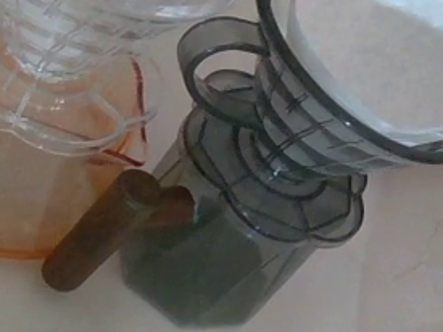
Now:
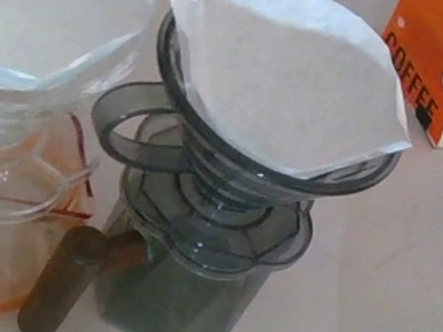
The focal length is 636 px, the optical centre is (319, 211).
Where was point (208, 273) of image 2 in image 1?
[259, 236]
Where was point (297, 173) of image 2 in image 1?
[387, 130]
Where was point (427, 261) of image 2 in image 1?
out of view
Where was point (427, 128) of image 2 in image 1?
out of view
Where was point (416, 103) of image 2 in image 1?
out of view
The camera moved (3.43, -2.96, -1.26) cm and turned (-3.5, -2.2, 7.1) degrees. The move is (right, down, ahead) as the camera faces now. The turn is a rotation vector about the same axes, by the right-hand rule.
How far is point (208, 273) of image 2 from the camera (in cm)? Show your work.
Match in image 1: (259, 236)
Lens distortion: small
Corrected for the turn = (259, 236) rotated by (3.5, 2.2, -7.1) degrees = (285, 203)
Parallax in x = 285 − 208 = 77 px
Pixels from centre = 285 − 319 = -34 px
Depth = (focal length × move right − pixels from centre × move ahead) ÷ parallax = (636 × 3.43 − (-34) × (-1.26)) ÷ 77 = (2181.48 − 42.84) ÷ 77 = 2138.64 ÷ 77 = 27.8 cm
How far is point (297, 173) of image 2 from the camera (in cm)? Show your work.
Match in image 1: (387, 130)
Lens distortion: small
Corrected for the turn = (387, 130) rotated by (3.5, 2.2, -7.1) degrees = (399, 80)
Parallax in x = 399 − 297 = 102 px
Pixels from centre = 399 − 319 = 80 px
Depth = (focal length × move right − pixels from centre × move ahead) ÷ parallax = (636 × 3.43 − 80 × (-1.26)) ÷ 102 = (2181.48 − (-100.8)) ÷ 102 = 2282.28 ÷ 102 = 22.4 cm
